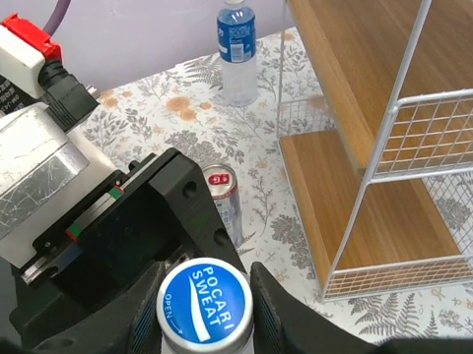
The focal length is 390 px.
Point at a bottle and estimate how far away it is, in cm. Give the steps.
Location: (236, 19)
Edges: (219, 44), (255, 42)
Apparent size = √((255 - 219)² + (44 - 42)²) = 36 px
Physical size ≈ 6.0 cm
Depth = focal length · physical size / apparent size = 390 · 6.0 / 36 = 65.0 cm
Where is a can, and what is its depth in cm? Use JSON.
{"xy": [220, 176], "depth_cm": 46.2}
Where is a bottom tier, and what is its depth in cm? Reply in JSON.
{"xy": [402, 247], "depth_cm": 51.5}
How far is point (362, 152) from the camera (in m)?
0.301
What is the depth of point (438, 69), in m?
0.351
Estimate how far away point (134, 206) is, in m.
0.168
